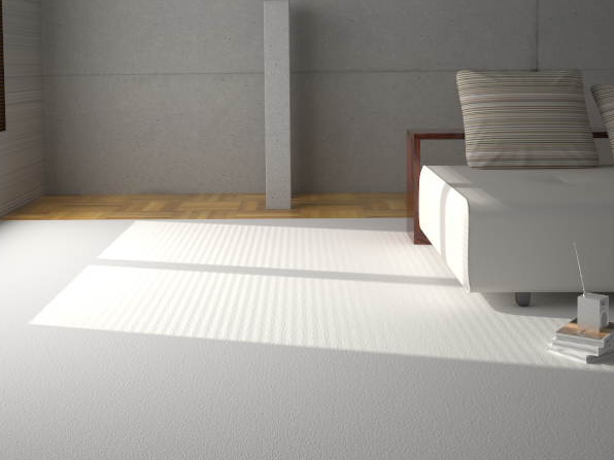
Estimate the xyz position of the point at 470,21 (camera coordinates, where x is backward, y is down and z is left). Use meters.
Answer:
(-8.01, -1.86, -1.46)

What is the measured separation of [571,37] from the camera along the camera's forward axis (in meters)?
8.05

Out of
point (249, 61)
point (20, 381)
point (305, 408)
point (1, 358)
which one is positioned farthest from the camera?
point (249, 61)

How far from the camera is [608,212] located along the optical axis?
14.1 feet

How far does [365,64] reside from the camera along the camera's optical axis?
8075 millimetres

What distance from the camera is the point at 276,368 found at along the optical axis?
3.57 metres

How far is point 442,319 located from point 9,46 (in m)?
4.56

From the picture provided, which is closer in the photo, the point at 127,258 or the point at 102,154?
the point at 127,258

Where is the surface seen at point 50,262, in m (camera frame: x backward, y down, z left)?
(-5.42, 0.20, 1.52)

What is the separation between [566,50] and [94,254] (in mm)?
4692

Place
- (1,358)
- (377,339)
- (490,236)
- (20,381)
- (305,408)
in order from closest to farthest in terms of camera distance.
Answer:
(305,408) → (20,381) → (1,358) → (377,339) → (490,236)

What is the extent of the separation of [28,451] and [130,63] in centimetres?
570

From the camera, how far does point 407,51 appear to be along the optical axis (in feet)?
26.4

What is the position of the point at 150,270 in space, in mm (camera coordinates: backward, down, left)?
(-5229, 227, 892)

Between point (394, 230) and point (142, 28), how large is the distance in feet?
10.4

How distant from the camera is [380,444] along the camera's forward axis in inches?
114

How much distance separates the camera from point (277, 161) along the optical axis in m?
7.27

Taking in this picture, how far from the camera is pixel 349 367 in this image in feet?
11.8

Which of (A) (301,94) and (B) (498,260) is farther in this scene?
(A) (301,94)

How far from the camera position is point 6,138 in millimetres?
7104

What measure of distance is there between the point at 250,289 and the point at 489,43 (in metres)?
4.28

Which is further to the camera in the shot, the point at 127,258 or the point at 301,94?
the point at 301,94

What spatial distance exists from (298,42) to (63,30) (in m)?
2.12
